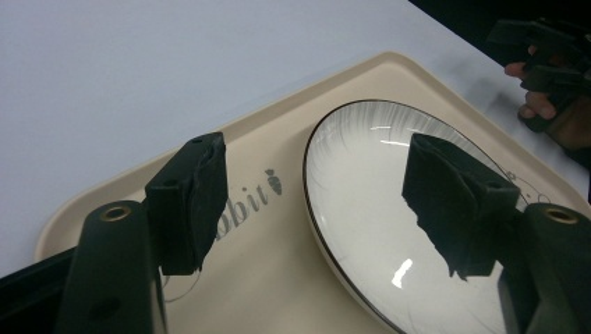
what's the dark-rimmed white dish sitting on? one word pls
Tray
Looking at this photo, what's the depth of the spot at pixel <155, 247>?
The distance from the camera to the spot at pixel <155, 247> is 2.7 in.
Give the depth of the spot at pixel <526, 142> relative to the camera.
The z-distance from the camera to the spot at pixel <526, 142> is 14.2 in.
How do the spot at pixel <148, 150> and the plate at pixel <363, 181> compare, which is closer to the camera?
From the camera's viewpoint, the closer of the spot at pixel <148, 150> and the plate at pixel <363, 181> is the spot at pixel <148, 150>.
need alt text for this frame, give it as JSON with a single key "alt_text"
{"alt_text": "Wrist camera view of dark gripper fingers over a white dish with a dark rim on a beige tray"}
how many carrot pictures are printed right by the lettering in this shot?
just one
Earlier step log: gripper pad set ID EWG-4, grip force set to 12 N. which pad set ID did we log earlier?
The logged gripper pad set ID was EWG-4.
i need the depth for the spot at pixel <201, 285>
The spot at pixel <201, 285> appears at a camera distance of 6.0 in.
